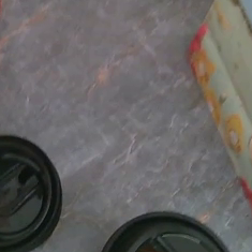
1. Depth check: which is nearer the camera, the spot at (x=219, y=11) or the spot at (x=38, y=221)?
the spot at (x=38, y=221)
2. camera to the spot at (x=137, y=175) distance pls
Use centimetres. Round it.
approx. 41 cm
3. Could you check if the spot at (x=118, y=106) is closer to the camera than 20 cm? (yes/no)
no
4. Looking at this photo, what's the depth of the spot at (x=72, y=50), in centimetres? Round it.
approx. 44 cm
